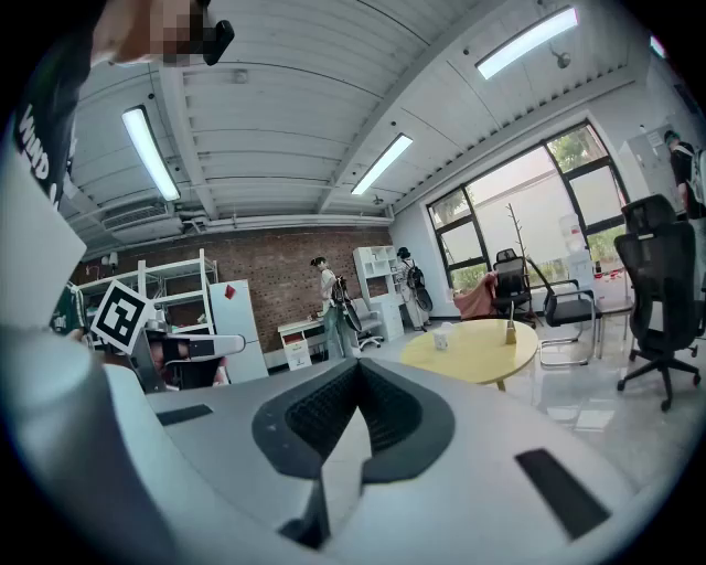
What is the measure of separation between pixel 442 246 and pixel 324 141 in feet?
10.009

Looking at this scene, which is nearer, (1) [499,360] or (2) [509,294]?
(1) [499,360]

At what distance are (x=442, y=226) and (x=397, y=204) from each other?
1.232 meters

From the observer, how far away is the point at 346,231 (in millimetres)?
3775

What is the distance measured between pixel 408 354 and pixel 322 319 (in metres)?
2.055

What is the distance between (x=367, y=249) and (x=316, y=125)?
2505 mm

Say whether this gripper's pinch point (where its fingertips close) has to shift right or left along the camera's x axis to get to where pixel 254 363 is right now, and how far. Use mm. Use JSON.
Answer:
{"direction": "left", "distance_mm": 1412}

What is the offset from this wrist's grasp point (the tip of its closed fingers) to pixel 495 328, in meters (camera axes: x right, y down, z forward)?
(0.684, 0.193, 0.550)

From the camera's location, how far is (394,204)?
3.962m

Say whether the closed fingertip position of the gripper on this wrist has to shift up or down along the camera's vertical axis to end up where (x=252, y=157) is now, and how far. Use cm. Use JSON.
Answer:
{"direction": "up", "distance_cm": 159.8}

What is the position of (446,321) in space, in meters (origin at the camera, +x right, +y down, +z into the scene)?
(1.926, 0.949, 3.296)

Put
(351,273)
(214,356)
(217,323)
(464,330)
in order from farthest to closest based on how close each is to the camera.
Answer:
(351,273) > (217,323) > (464,330) > (214,356)

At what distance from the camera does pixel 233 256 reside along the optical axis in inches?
100.72

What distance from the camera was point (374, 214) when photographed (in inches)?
166.32

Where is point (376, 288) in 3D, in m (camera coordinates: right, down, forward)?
(0.454, 0.248, 3.842)

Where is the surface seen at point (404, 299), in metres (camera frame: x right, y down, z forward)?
(0.944, 0.435, 3.250)

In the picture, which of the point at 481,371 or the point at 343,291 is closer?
the point at 481,371

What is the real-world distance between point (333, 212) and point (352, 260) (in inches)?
48.66

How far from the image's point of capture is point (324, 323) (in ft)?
7.905

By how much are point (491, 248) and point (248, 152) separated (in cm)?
405.7

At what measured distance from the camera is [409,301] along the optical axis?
316.0 cm

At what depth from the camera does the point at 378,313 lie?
3.136 meters

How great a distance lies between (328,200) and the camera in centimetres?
284.0

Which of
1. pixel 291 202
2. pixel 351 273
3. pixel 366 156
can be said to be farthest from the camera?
pixel 351 273

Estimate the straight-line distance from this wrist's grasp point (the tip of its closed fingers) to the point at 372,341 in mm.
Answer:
3091

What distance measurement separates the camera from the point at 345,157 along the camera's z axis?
2.041 meters

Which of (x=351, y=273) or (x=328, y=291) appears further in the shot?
(x=351, y=273)
